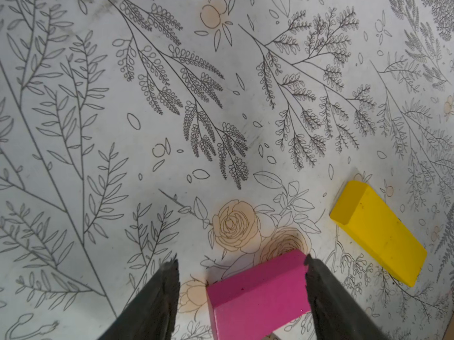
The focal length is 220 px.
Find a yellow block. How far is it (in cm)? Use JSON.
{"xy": [363, 215], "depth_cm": 14.1}
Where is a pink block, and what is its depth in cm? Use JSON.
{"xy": [257, 299], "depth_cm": 11.4}
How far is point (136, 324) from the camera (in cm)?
6.3
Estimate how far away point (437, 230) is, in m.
0.202
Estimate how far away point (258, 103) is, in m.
0.124
